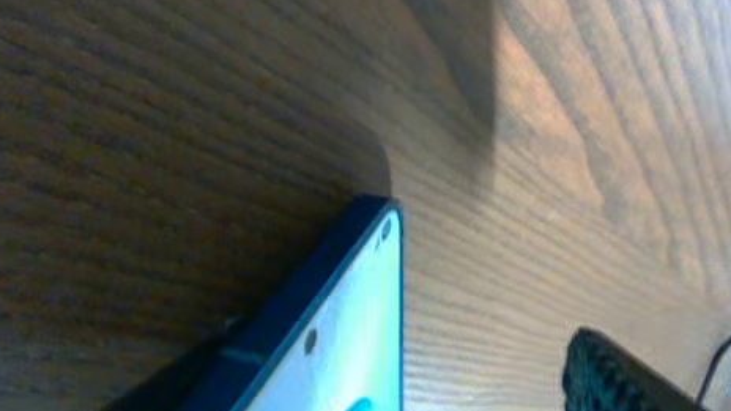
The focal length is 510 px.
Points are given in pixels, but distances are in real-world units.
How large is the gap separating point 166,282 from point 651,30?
0.15 meters

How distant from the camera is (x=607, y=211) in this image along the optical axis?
0.17 meters

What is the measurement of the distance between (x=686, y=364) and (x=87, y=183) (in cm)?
37.1

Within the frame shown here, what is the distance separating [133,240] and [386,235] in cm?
4.5

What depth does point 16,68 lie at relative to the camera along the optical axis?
64 mm

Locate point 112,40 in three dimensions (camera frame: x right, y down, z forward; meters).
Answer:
(-0.033, -0.022, 0.068)

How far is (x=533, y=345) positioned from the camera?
0.580 feet

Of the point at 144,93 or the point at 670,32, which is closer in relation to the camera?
the point at 144,93

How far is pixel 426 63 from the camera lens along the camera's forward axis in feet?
0.33

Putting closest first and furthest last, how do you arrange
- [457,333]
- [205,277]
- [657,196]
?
[205,277] < [457,333] < [657,196]

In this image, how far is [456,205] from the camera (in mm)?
122

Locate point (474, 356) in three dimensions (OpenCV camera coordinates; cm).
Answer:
(3.3, 4.6, 15.6)

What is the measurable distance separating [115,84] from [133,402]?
4.2 cm

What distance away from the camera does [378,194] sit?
10.6 cm

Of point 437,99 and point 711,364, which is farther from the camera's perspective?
point 711,364

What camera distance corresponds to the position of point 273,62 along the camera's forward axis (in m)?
0.08

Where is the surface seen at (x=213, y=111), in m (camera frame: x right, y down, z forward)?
(-0.023, -0.015, 0.079)

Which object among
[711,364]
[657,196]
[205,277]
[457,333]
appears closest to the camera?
[205,277]

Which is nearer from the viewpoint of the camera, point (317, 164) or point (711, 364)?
point (317, 164)

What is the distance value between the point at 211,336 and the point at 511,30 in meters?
0.09

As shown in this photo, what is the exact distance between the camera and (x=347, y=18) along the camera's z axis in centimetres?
8.6

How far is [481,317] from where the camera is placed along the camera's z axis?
14.9cm
